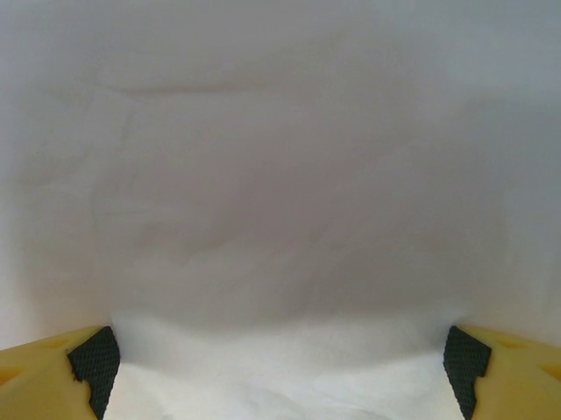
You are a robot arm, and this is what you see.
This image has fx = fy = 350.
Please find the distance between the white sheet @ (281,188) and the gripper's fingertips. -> 1.8 inches
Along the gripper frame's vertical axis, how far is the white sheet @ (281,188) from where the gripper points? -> 1.3 inches up
